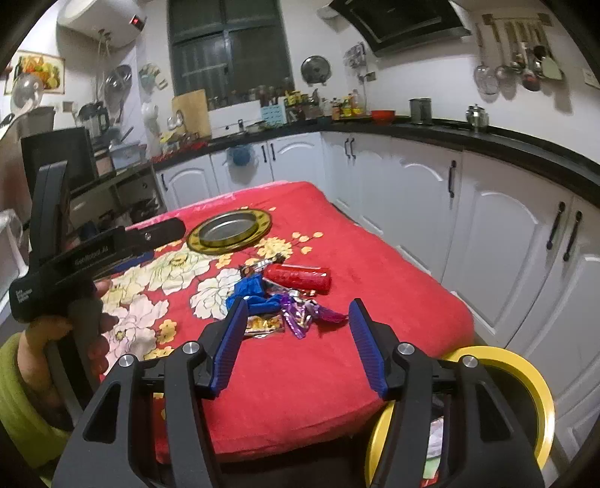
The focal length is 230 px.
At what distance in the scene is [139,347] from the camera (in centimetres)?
23.7

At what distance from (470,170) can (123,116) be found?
224.2cm

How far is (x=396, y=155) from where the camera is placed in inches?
34.47

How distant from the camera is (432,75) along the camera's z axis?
36.51 inches

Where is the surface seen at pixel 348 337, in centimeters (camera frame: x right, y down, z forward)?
(5.5, 10.1, 23.7)

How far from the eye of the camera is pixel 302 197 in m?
0.60

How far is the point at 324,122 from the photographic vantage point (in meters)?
1.70

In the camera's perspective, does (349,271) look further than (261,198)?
No

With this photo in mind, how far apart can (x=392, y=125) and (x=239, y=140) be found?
1053mm

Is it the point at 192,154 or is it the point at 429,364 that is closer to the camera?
the point at 429,364

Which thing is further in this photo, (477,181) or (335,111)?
(335,111)

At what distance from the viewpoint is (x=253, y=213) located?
0.53 m

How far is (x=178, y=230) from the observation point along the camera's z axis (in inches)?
6.75

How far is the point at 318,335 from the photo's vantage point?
246 mm

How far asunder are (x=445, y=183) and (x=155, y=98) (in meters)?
2.31

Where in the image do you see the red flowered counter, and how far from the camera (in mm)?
[394,312], 256 mm

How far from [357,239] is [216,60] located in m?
2.37

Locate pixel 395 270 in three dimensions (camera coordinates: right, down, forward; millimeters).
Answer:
(142, 36, 315)
